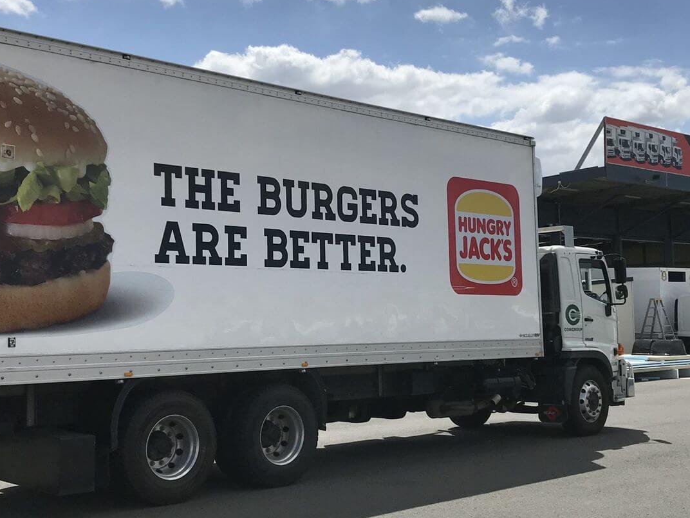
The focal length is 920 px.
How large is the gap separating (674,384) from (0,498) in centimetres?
1735

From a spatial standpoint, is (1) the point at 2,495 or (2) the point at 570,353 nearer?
(1) the point at 2,495

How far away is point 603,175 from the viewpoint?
2779 centimetres

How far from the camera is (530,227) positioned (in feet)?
38.9

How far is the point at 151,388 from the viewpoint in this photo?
8180 millimetres

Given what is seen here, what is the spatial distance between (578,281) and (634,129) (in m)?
17.8

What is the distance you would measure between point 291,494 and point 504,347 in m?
3.71

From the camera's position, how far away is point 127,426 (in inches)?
310

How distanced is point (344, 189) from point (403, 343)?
5.95ft

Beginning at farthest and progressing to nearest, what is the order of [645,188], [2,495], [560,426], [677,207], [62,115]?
[677,207], [645,188], [560,426], [2,495], [62,115]

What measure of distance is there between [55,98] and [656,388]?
1649 cm

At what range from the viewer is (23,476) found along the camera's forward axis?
7741mm

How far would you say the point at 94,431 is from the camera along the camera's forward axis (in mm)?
7961

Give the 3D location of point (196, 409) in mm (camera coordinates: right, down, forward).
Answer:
(-1334, 1351, 8331)

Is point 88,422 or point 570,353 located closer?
point 88,422

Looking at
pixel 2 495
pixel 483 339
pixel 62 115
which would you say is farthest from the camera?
pixel 483 339

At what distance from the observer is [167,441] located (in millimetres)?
8285

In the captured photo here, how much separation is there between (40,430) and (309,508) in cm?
238

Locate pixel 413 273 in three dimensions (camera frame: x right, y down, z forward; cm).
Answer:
(76, 16, 1022)

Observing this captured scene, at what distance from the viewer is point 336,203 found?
9.57 m

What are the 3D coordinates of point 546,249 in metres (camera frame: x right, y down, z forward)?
(2.76, -0.14, 12.63)

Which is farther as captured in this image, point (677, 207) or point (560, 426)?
point (677, 207)

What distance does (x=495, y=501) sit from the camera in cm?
829
